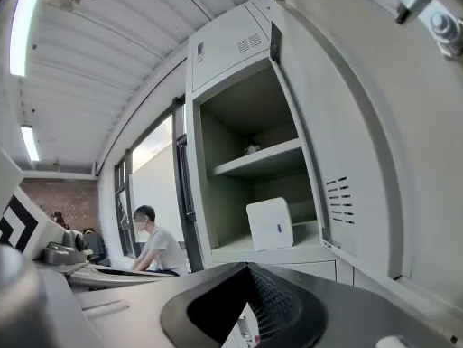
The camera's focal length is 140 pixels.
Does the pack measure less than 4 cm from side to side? No.
